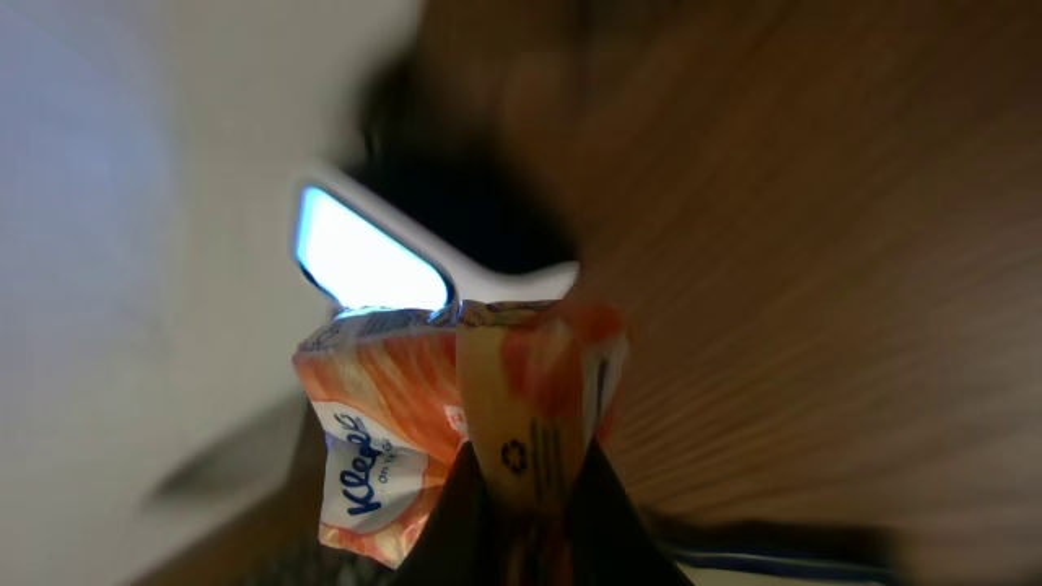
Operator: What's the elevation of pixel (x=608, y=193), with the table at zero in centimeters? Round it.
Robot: Relative to the table, the height of pixel (x=608, y=193) is 0 cm.
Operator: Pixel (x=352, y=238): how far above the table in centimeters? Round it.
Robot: Measured up from the table, pixel (x=352, y=238) is at 8 cm.
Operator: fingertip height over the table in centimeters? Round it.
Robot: To bring its tips level with the table, the hand must descend 15 cm.
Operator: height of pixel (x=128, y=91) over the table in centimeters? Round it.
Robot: Relative to the table, the height of pixel (x=128, y=91) is 14 cm.
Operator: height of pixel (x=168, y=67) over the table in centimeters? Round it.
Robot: Measured up from the table, pixel (x=168, y=67) is at 12 cm.
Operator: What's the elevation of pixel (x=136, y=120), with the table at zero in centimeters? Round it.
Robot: Measured up from the table, pixel (x=136, y=120) is at 14 cm.
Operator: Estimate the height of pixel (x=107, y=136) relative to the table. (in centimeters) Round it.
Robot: Measured up from the table, pixel (x=107, y=136) is at 15 cm.
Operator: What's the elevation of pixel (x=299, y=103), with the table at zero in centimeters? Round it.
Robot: Measured up from the table, pixel (x=299, y=103) is at 7 cm.
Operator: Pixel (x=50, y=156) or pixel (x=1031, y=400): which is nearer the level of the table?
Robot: The one that's lower is pixel (x=1031, y=400).
